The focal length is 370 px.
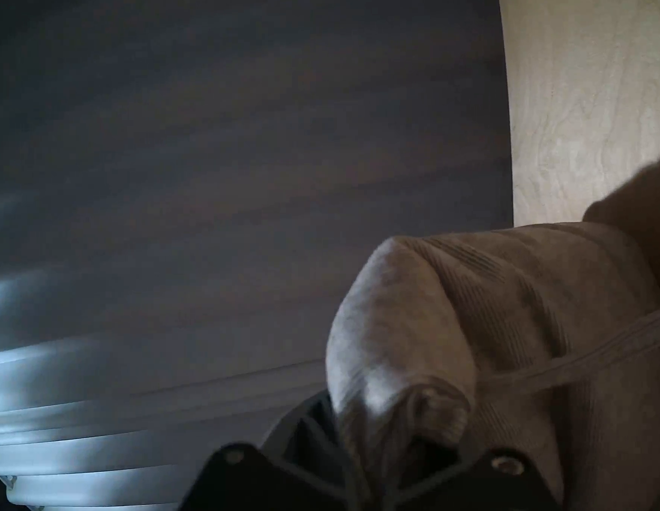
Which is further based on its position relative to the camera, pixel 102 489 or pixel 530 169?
pixel 102 489

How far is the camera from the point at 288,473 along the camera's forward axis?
0.07 meters

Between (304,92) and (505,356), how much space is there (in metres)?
0.79

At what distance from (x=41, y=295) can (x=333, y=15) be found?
3.454 ft

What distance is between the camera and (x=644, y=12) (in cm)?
14.8

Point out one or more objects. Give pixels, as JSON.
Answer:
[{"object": "pale flat cord", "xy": [622, 334]}]

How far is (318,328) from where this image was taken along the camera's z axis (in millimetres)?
1029

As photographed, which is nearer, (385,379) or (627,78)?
(385,379)

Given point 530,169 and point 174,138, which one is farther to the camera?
point 174,138

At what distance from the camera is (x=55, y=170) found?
848 mm

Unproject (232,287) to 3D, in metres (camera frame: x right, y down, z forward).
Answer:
(-0.260, 0.083, 0.980)

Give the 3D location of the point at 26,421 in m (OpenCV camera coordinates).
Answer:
(-1.121, 0.584, 1.175)

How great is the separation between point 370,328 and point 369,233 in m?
0.84

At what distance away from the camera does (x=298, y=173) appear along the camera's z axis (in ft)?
2.83

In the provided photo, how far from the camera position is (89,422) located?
1165 mm

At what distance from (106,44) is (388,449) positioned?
0.96 m

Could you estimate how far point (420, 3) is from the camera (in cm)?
72.1

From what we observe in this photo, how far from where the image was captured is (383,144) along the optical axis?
83.8 centimetres
